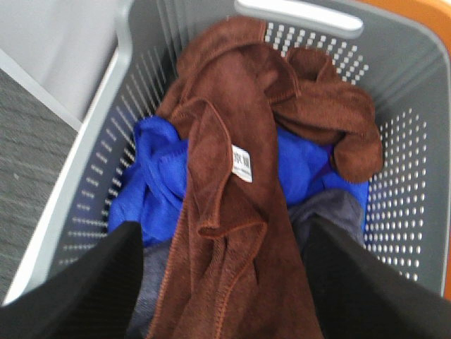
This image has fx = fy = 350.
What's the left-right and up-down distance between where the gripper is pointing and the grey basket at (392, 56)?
6.1 inches to the right / 1.6 inches up

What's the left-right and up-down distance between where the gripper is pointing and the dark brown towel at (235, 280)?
0.4 inches to the right / 4.4 inches down

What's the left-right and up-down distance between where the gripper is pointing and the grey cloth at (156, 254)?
2.2 inches to the left / 4.6 inches down

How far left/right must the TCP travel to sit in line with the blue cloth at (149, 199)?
2.6 inches to the left

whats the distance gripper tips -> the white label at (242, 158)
about 7.0 inches

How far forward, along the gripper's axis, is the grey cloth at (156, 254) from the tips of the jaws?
about 6.0 inches

